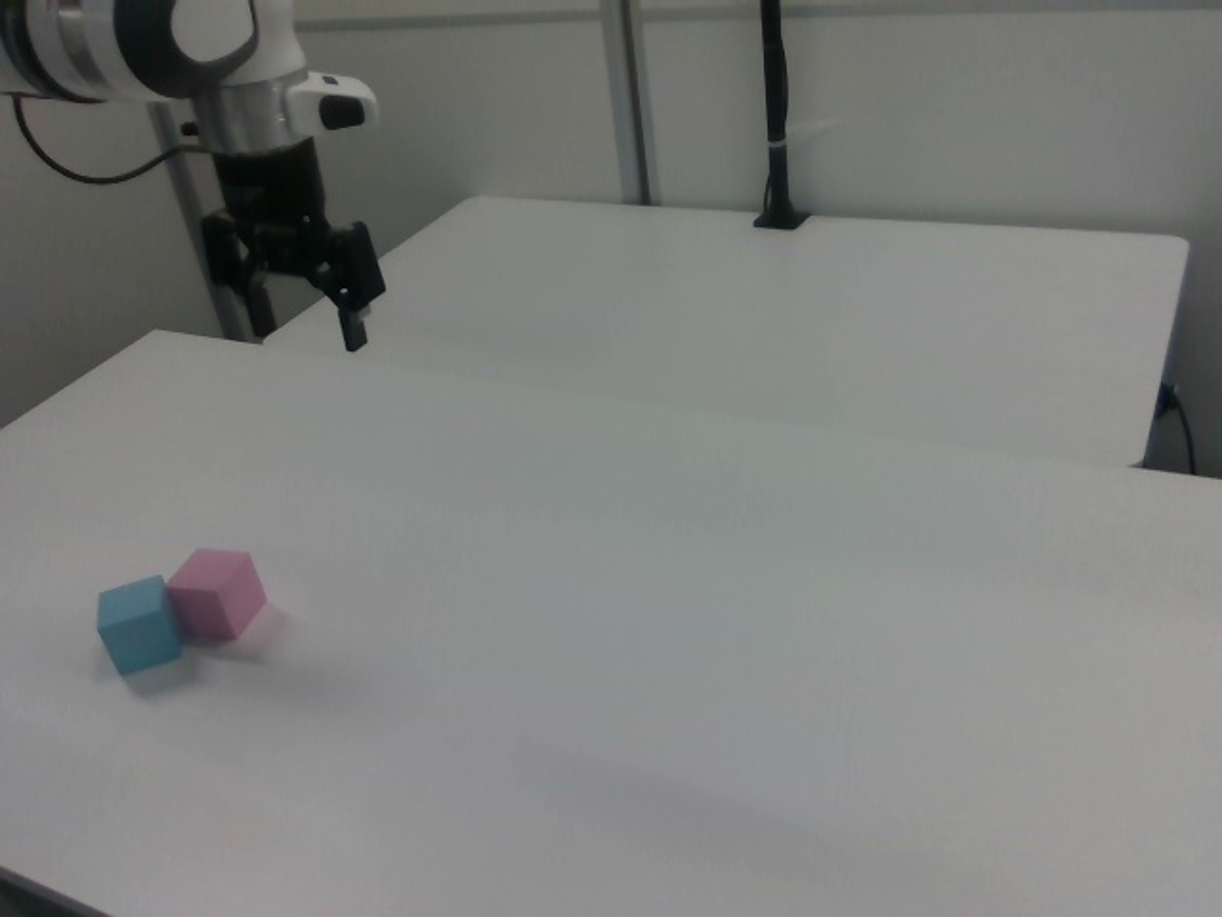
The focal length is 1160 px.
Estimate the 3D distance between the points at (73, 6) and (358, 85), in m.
0.212
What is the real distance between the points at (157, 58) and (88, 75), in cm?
5.3
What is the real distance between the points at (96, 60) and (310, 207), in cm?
19.2
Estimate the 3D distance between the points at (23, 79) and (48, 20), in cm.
5.8
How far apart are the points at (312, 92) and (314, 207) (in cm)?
8.6
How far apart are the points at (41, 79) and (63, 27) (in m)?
0.054
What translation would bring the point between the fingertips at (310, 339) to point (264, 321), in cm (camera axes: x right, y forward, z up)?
-4.1, 1.0, 1.5
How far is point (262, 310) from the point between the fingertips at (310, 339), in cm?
4.8
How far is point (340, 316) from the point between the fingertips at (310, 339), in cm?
5.7
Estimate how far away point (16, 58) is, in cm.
74.2
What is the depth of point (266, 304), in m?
0.968
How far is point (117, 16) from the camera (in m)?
0.697
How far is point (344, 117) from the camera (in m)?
0.853
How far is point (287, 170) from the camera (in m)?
0.853
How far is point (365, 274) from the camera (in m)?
0.907
